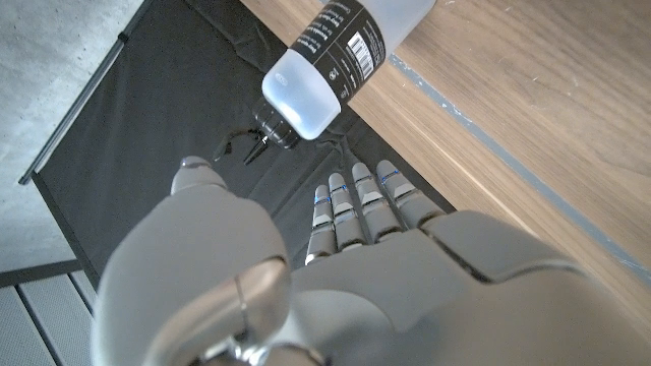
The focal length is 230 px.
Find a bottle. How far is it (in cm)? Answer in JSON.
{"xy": [358, 29], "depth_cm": 15.9}
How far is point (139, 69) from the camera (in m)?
0.740
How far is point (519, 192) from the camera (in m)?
0.283
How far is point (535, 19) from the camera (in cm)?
14.3
